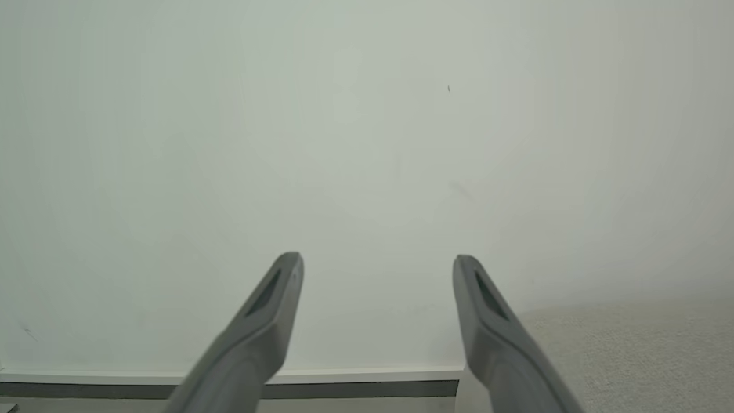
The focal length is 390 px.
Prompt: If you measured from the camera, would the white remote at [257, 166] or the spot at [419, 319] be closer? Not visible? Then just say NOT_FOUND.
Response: NOT_FOUND

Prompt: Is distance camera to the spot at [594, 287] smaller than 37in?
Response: yes

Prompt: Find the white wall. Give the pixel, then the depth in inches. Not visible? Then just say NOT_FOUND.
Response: [384, 85], 23.7in

